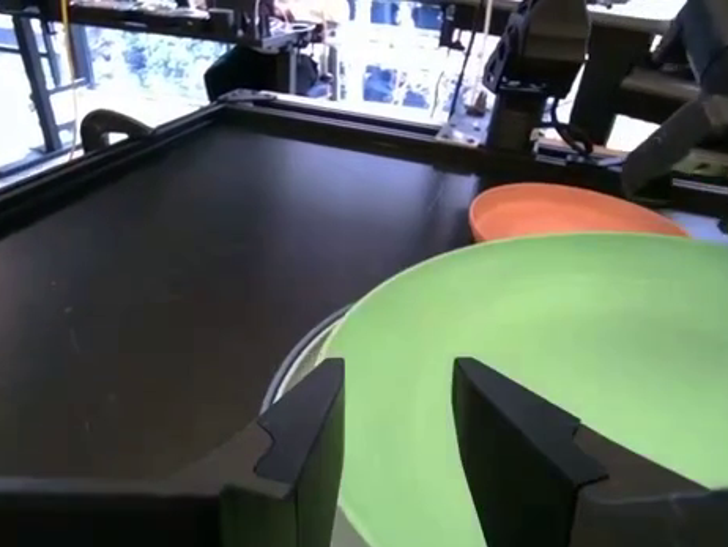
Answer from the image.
Question: How far does the arm still need to advance before the fingertips are even with the green plate @ (711,330)?
Answer: roughly 14.7 cm

Question: The green plate @ (711,330), left of the hand or right of it?
Answer: right

